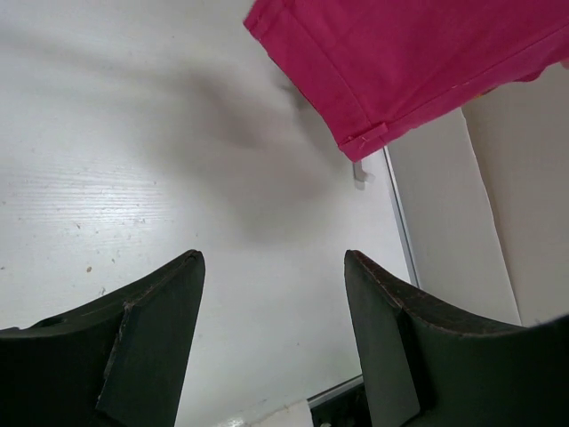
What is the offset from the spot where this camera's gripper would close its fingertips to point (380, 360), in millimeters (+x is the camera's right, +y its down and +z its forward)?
(31, 23, -55)

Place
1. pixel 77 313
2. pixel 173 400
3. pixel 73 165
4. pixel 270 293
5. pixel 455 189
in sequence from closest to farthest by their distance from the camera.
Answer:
pixel 77 313, pixel 173 400, pixel 73 165, pixel 270 293, pixel 455 189

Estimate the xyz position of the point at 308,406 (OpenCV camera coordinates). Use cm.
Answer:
(3.0, 25.8, 47.2)

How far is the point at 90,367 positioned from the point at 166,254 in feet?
1.19

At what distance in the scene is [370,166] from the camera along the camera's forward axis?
0.71 metres

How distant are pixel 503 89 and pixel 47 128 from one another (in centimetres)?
79.7

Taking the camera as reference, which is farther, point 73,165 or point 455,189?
point 455,189

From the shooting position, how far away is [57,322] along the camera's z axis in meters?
0.07

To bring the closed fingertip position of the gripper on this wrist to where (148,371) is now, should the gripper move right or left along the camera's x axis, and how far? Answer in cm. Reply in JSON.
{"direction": "left", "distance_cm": 3.0}

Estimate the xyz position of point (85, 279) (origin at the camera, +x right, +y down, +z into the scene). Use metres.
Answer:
(-0.206, 0.063, 0.352)

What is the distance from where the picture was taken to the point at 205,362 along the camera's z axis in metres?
0.41

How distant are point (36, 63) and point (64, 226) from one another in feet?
0.61

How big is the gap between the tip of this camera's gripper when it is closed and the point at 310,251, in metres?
0.41

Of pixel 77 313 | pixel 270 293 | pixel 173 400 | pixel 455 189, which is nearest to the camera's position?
pixel 77 313

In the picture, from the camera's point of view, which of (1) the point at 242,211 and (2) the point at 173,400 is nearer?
(2) the point at 173,400

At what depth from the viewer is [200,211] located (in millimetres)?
452

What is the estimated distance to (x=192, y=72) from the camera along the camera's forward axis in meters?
0.50

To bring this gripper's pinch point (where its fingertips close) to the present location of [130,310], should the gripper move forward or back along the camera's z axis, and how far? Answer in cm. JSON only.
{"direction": "back", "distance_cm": 6.7}

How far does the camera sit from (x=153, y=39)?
476mm

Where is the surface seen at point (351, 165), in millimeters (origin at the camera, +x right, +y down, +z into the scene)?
(126, -104, 679)

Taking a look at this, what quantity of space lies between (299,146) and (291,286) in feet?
0.79

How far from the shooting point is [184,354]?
0.402ft

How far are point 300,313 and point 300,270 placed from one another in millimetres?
63

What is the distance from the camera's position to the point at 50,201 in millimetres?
351

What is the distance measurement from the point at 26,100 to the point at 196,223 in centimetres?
22.1

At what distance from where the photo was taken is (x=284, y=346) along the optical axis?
477mm

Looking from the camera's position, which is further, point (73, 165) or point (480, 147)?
point (480, 147)
